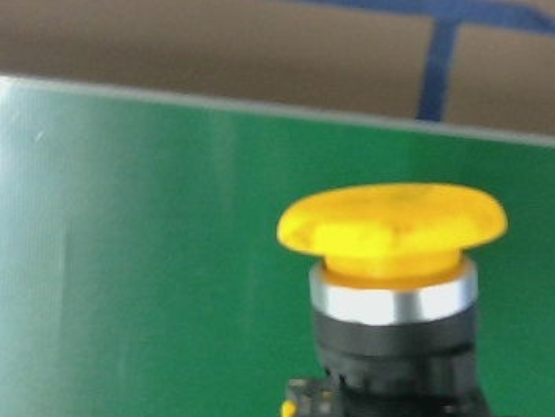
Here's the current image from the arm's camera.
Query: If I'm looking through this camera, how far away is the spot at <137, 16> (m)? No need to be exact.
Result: 0.27 m
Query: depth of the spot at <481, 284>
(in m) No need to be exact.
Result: 0.21 m
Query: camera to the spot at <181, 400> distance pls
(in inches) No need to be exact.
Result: 9 in
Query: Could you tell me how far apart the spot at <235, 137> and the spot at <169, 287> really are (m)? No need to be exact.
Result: 0.05 m
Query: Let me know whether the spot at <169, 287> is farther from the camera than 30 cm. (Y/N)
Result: N
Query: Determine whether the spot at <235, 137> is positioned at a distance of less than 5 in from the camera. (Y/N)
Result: N
